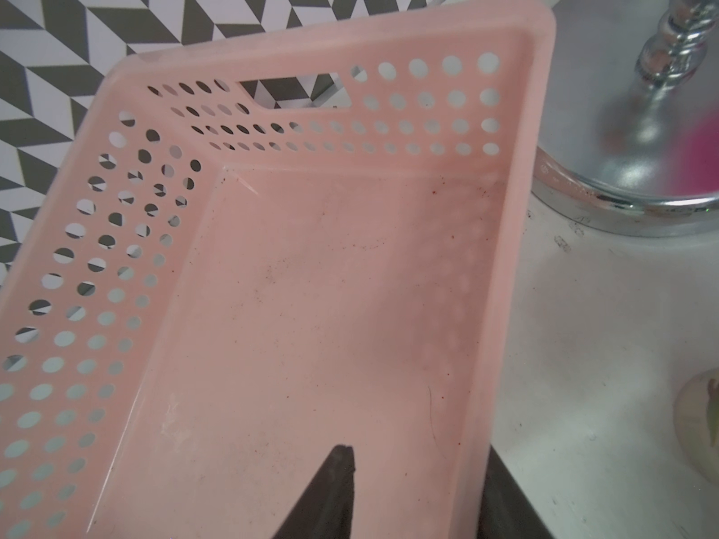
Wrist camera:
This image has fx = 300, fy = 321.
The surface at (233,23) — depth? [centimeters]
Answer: 20.3
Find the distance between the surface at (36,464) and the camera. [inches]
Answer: 7.7
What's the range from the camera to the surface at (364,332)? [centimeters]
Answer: 18.5
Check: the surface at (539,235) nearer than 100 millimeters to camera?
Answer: no
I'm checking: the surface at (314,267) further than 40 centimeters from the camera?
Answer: no
